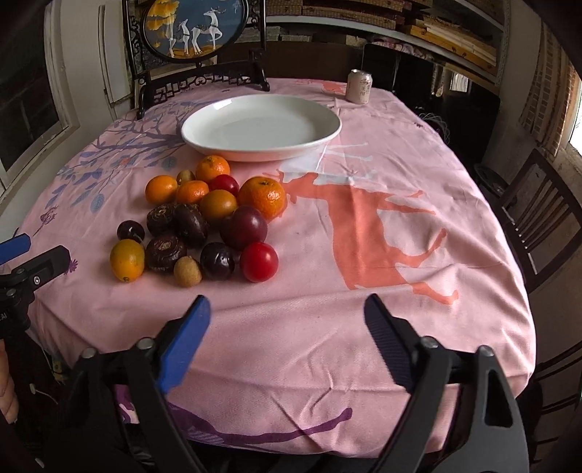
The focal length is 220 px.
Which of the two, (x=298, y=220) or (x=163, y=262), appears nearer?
(x=163, y=262)

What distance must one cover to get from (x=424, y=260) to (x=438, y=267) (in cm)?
1.7

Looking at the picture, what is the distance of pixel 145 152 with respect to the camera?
1.045 feet

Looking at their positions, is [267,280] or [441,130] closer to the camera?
[267,280]

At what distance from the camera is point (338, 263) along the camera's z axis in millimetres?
192

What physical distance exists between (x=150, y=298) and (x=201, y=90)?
2.253 feet

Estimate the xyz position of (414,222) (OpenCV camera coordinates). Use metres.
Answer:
(0.138, -0.017, 0.217)

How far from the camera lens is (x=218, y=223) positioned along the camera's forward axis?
0.646ft

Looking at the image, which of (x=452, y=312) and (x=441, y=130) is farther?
(x=441, y=130)

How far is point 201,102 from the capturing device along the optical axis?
1.521 ft

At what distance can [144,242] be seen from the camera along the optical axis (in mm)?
198

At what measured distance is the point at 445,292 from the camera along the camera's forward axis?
0.16 metres

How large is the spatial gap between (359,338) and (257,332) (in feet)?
0.24

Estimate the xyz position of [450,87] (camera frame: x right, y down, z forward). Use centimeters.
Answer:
(185.9, -172.0, 161.0)

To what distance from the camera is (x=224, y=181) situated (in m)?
0.22

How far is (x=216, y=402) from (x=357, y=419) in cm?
9.3

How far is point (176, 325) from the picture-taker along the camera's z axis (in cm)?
8.0

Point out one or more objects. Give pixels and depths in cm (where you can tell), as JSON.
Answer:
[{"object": "wooden chair", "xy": [538, 215]}, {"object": "drink can", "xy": [359, 86], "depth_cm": 45.3}]
